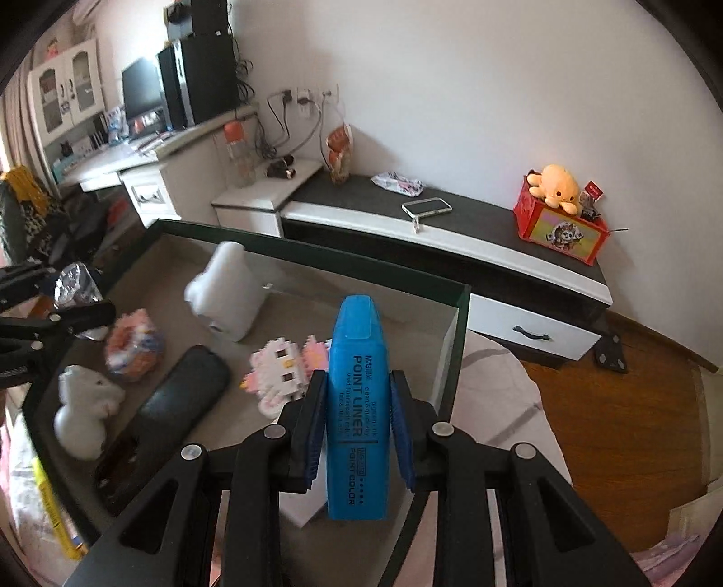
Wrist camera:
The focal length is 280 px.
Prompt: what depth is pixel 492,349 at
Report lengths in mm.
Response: 193 millimetres

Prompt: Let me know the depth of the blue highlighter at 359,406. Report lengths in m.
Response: 0.096 metres

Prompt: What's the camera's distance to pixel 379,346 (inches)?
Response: 4.3 inches

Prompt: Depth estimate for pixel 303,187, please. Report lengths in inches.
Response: 37.6 inches

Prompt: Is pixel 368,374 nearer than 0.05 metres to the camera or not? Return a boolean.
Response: false

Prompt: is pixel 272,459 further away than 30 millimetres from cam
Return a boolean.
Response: true

